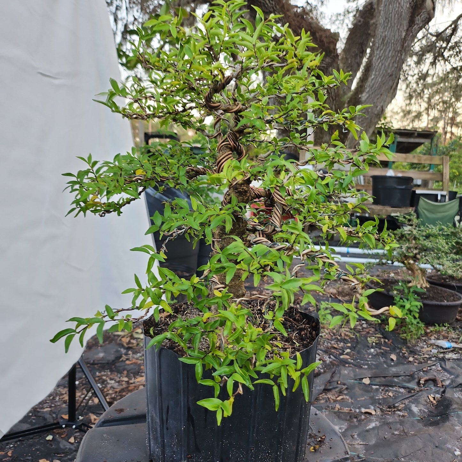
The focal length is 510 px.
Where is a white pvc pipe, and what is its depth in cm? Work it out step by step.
Position in the image: (357, 250)
Edges: (329, 248), (386, 252)
Span in the image = √((386 − 329)² + (252 − 248)²) = 57 px
Real span ≈ 34.9 cm
Depth = focal length × real span ÷ span in the image = 510 × 34.9 ÷ 57 = 312.3 cm
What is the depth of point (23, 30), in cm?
123.9
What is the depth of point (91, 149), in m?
1.403
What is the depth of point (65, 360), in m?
1.319
